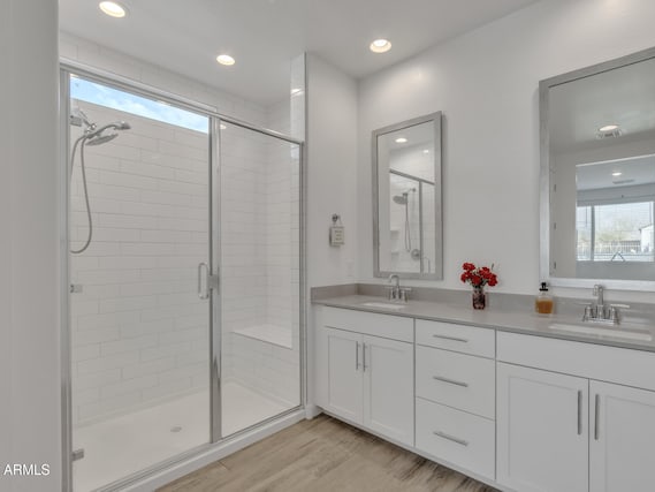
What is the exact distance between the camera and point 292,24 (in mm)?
2362

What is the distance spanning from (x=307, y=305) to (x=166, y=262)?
1.06 meters

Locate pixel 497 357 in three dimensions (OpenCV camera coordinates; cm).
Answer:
(86, 56, 174)

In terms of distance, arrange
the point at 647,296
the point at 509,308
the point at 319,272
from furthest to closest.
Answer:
the point at 319,272 → the point at 509,308 → the point at 647,296

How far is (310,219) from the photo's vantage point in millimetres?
2692

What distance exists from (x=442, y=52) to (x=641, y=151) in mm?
1444

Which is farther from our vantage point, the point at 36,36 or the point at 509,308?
the point at 509,308

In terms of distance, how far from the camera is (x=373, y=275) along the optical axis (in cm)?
294

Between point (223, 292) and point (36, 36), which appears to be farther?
point (223, 292)

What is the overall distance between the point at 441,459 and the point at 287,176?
7.12 feet

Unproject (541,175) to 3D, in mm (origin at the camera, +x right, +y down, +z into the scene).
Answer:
(1293, -424, 2077)

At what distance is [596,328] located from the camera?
165 centimetres

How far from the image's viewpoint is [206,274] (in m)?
2.29

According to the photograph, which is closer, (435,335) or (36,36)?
(36,36)

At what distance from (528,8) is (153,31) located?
2468 mm

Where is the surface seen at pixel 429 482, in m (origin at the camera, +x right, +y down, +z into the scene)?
(0.55, 1.27, 1.87)

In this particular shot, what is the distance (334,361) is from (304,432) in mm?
518

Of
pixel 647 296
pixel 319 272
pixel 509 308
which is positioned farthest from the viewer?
pixel 319 272

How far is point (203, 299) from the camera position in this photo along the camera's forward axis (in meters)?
2.33

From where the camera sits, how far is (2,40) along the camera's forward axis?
1.03 meters

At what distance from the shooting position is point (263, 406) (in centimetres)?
265

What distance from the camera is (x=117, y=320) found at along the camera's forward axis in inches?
96.6

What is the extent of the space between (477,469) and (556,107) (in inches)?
82.1
